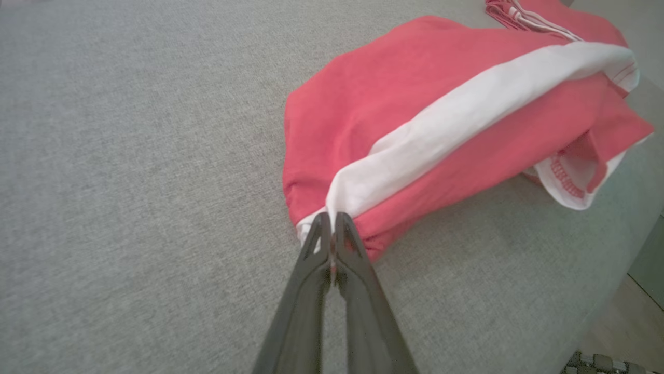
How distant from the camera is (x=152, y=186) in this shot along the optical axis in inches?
4.79

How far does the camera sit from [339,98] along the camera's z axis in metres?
0.133

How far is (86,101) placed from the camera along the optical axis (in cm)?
14.1

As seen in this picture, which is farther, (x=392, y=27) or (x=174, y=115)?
(x=392, y=27)

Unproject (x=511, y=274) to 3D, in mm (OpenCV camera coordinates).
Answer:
(104, 44, 144)

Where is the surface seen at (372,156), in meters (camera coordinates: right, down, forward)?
(0.017, -0.017, 0.105)

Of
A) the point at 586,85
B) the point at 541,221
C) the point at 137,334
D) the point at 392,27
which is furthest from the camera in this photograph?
the point at 392,27

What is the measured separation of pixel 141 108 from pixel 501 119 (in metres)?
0.189

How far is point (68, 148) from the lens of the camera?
0.406 feet

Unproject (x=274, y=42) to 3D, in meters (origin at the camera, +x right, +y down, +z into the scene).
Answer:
(-0.046, -0.122, 0.197)

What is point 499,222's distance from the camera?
0.513ft

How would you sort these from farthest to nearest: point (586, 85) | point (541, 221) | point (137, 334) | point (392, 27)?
point (392, 27)
point (541, 221)
point (586, 85)
point (137, 334)

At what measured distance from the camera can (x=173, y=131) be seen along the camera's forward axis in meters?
0.139

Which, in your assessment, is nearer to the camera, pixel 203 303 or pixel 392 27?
pixel 203 303

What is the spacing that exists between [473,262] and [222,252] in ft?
0.434

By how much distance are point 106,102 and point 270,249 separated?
133 mm

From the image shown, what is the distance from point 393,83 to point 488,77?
44 millimetres

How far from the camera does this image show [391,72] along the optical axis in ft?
0.442

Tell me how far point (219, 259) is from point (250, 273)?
15 mm

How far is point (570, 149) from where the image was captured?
0.117 metres

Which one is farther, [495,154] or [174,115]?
[174,115]

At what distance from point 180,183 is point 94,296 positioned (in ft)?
0.191

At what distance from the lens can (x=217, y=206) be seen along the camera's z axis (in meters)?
0.123
